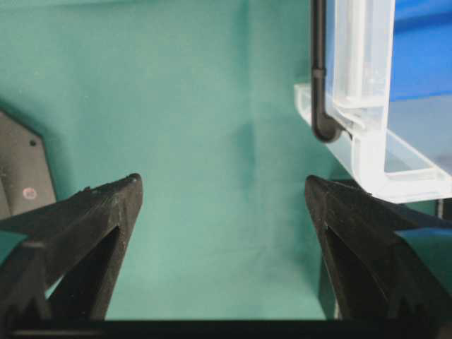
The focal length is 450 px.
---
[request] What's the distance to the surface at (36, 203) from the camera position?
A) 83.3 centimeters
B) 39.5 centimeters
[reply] B)
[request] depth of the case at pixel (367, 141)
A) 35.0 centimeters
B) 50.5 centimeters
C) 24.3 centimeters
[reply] C)
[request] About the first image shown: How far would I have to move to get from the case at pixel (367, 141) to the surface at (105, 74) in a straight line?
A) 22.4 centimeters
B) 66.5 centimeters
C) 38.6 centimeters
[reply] A)
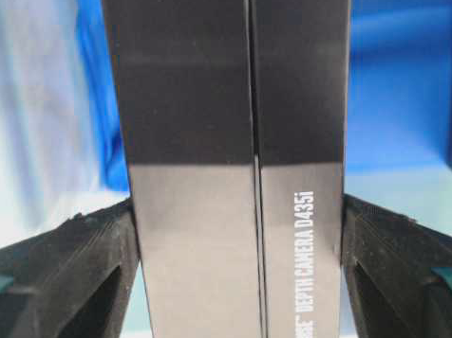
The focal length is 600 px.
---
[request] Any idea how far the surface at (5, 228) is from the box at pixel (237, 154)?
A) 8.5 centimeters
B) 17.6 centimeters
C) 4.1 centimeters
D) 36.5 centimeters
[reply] A)
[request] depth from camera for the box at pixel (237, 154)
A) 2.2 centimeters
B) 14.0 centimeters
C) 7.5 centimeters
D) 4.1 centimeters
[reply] B)
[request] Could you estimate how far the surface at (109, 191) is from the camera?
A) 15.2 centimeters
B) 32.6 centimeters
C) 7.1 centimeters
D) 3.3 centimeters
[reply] B)
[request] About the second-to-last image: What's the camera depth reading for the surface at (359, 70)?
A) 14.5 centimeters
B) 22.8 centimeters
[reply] B)
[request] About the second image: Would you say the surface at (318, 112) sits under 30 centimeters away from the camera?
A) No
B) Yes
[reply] B)
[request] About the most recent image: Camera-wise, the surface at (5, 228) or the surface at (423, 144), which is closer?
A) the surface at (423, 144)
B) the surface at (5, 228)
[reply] B)
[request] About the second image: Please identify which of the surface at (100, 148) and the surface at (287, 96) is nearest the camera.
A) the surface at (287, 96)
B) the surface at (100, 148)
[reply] A)
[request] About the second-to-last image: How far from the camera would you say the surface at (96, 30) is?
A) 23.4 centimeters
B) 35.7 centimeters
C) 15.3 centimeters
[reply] B)
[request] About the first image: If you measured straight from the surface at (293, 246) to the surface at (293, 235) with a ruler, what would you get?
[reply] 1.3 centimeters
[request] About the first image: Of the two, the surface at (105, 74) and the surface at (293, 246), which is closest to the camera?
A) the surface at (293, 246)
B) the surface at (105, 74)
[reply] B)
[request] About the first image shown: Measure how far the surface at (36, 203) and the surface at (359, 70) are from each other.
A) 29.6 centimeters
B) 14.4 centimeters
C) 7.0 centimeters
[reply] A)
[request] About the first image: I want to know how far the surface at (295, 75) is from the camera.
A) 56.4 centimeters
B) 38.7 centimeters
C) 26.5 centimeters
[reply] B)
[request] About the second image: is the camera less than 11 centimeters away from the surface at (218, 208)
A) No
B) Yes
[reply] A)
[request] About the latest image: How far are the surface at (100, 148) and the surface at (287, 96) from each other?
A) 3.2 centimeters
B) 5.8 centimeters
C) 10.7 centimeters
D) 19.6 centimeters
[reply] D)
